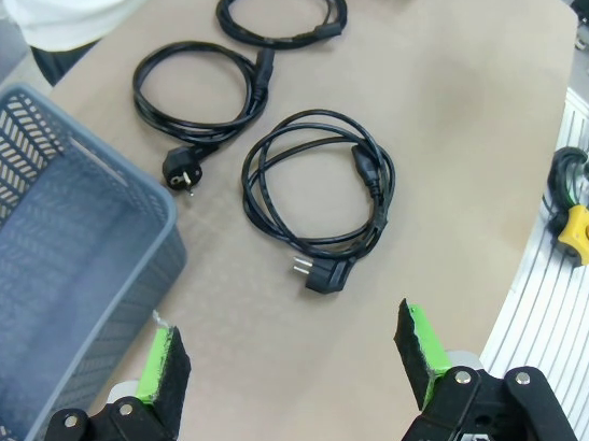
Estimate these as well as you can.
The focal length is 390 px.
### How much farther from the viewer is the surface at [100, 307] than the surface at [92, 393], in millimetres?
49 millimetres

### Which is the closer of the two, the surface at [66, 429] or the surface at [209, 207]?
the surface at [66, 429]

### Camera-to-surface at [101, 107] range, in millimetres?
411 millimetres

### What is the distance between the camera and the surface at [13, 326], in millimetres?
325 millimetres

